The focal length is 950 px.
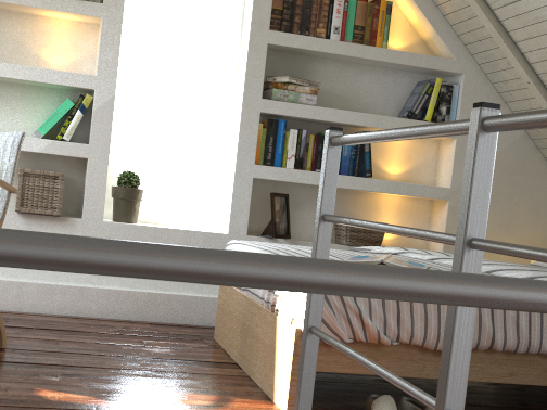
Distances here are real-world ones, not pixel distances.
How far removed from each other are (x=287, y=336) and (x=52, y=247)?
2579 mm

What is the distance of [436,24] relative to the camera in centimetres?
487

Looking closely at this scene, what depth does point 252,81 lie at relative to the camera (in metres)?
4.67

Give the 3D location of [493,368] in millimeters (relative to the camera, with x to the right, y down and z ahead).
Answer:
(710, 528, 3038)

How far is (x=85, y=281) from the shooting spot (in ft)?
14.8

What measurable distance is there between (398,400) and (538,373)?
495 mm

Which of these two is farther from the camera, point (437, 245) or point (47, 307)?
point (437, 245)

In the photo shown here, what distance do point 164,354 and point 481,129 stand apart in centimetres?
256

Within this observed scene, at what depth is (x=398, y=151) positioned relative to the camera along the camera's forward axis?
5.06 m

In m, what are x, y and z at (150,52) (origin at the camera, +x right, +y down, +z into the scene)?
(-0.62, -0.77, 4.92)

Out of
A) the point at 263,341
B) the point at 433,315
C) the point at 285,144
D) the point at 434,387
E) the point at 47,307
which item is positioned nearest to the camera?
the point at 433,315

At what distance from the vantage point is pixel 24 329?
395cm

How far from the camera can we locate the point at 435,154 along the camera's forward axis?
5.11 meters

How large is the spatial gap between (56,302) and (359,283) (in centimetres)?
414

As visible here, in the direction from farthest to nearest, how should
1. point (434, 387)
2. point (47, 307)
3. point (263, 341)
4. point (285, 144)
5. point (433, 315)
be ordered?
point (285, 144), point (47, 307), point (434, 387), point (263, 341), point (433, 315)

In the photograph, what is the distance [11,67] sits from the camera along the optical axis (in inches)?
174

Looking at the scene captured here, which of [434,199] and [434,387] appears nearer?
[434,387]

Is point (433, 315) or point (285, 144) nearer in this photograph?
point (433, 315)

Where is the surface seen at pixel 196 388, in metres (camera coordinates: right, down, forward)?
(-0.25, 0.61, 3.12)

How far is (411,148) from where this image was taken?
16.7 ft

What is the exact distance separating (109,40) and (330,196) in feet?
8.78

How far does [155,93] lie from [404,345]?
243 centimetres

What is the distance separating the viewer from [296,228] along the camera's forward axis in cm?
495
